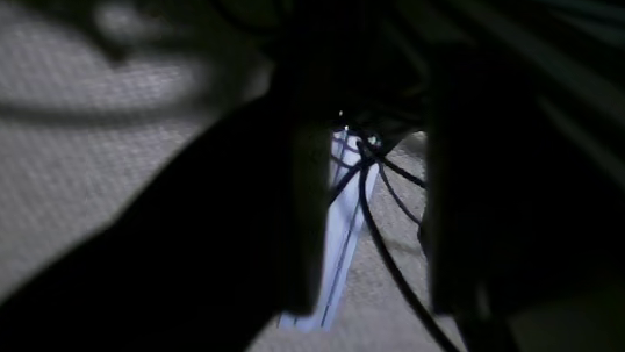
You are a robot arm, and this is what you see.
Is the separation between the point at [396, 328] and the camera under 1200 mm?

yes

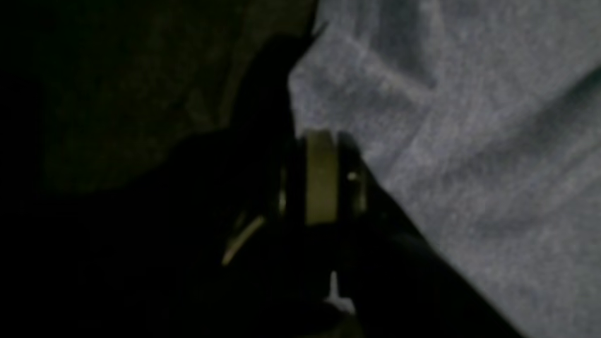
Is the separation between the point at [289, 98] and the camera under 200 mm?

yes

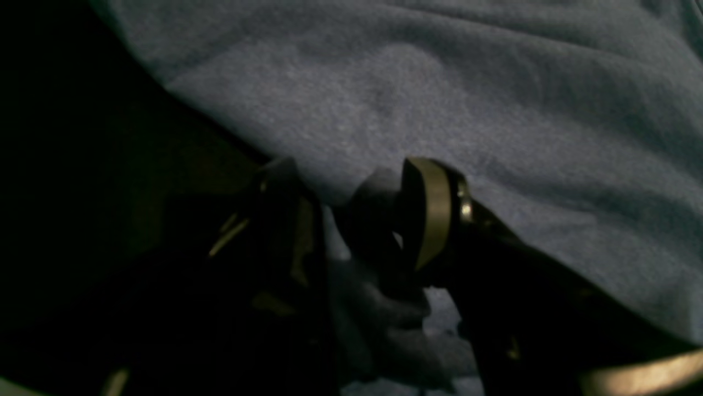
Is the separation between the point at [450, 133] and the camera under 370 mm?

yes

